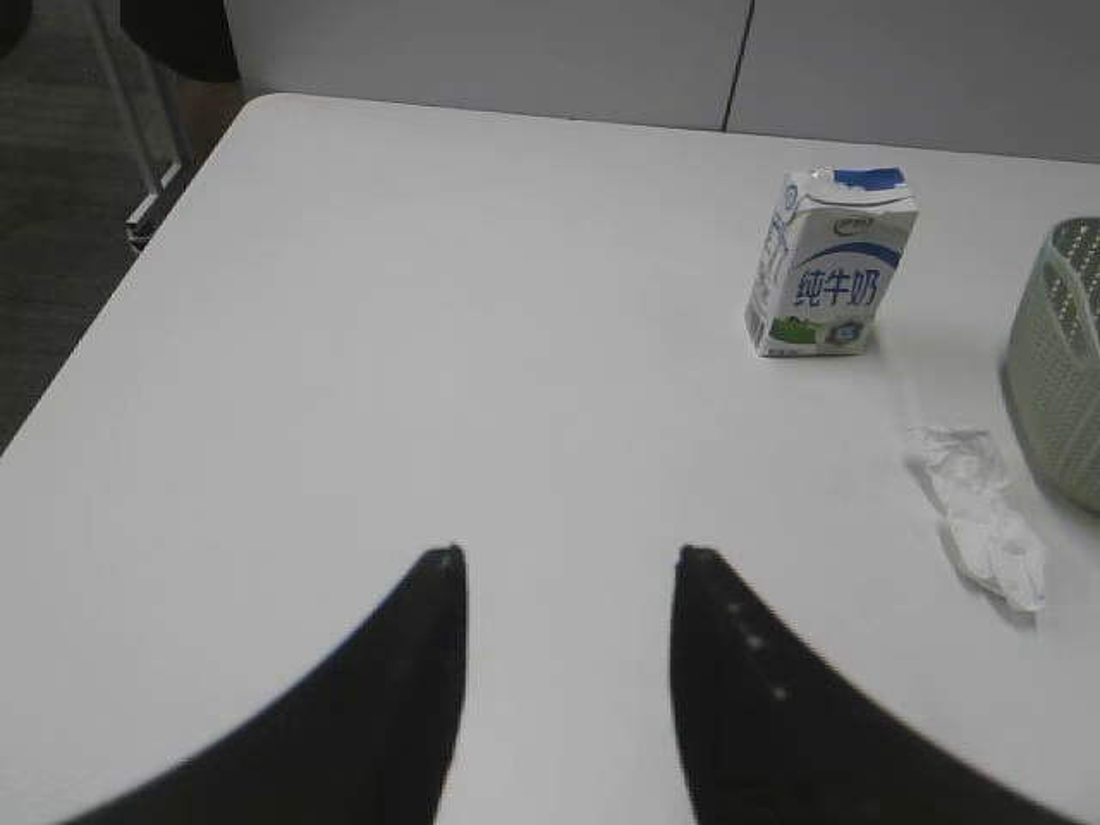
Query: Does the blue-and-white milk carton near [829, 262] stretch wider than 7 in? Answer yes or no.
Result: no
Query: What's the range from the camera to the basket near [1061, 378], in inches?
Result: Maybe 16.7 in.
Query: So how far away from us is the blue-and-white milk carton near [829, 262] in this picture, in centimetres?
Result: Close to 46.8 cm.
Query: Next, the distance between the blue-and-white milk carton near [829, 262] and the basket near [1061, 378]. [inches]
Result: Estimated: 5.0 in.
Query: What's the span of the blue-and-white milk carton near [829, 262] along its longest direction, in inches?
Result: Best guess, 4.5 in.
